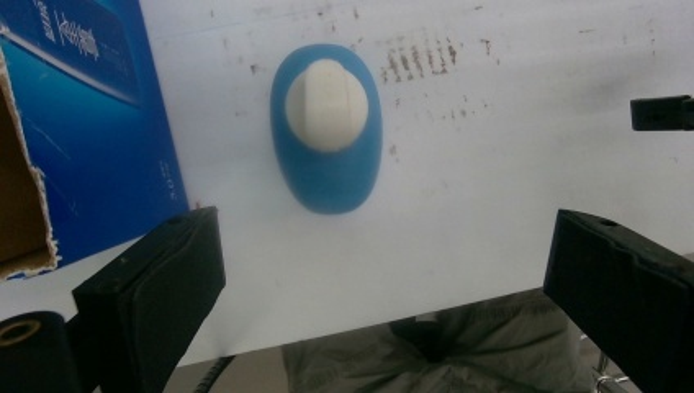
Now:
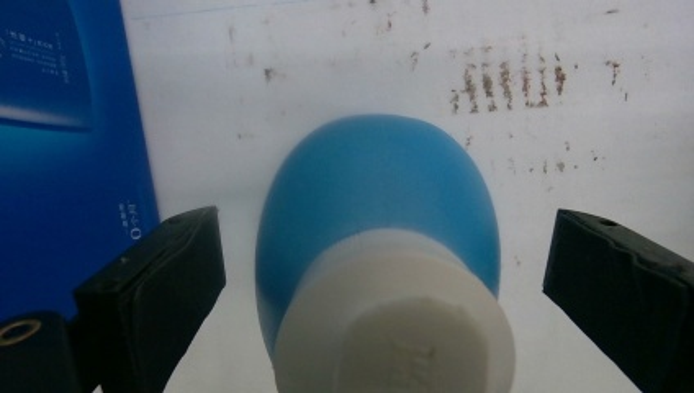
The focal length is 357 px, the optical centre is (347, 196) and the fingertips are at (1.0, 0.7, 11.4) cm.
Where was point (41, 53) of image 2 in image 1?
[114, 56]
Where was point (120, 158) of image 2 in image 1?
[156, 131]
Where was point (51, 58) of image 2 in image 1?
[118, 60]
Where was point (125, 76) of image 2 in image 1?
[153, 78]
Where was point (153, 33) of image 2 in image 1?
[170, 48]
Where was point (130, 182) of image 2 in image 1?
[163, 149]
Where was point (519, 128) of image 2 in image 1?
[431, 89]
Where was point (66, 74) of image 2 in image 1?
[126, 70]
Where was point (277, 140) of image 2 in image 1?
[264, 114]
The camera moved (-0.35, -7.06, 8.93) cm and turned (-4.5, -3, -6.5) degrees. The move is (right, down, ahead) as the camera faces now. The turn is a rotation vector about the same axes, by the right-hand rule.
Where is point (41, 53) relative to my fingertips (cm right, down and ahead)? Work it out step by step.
Match in image 1: (114, 56)
Lens distortion: small
With the camera's turn undone = (114, 56) rotated by (4.5, 3, 6.5) degrees = (151, 3)
Shift in x = 151 − 41 = 110 px
Pixels from centre = 151 − 347 = -196 px
Depth = (focal length × move right − pixels from centre × move ahead) ÷ shift = (357 × (-0.35) − (-196) × 8.93) ÷ 110 = (-124.95 − (-1750.28)) ÷ 110 = 1625.33 ÷ 110 = 14.8 cm
Right of the camera ≈ -12.8 cm
Down from the camera ≈ -6.0 cm
From the fingertips = (right, down, depth) − fingertips = (-12.8, -6.0, 14.8) − (1.0, 0.7, 11.4) = (-13.8, -6.7, 3.4) cm
Between the fingers? no
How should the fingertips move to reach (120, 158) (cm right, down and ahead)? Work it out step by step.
Match in image 1: (156, 131)
Lens distortion: small
With the camera's turn undone = (156, 131) rotated by (4.5, 3, 6.5) degrees = (186, 83)
Shift in y = 83 − 158 = -75 px
Pixels from centre = 83 − 196 = -113 px
Depth = (focal length × move down − pixels from centre × move ahead) ÷ shift = (357 × (-7.06) − (-113) × 8.93) ÷ (-75) = (-2520.42 − (-1009.09)) ÷ (-75) = -1511.33 ÷ (-75) = 20.2 cm
Right of the camera = (x − centre x) × depth ÷ focal length = (120 − 347) × 20.2 ÷ 357 = -12.8 cm
Down from the camera = (y − centre y) × depth ÷ focal length = (158 − 196) × 20.2 ÷ 357 = -2.2 cm
From the fingertips = (right, down, depth) − fingertips = (-12.8, -2.2, 20.2) − (1.0, 0.7, 11.4) = (-13.8, -2.9, 8.8) cm
Between the fingers? no
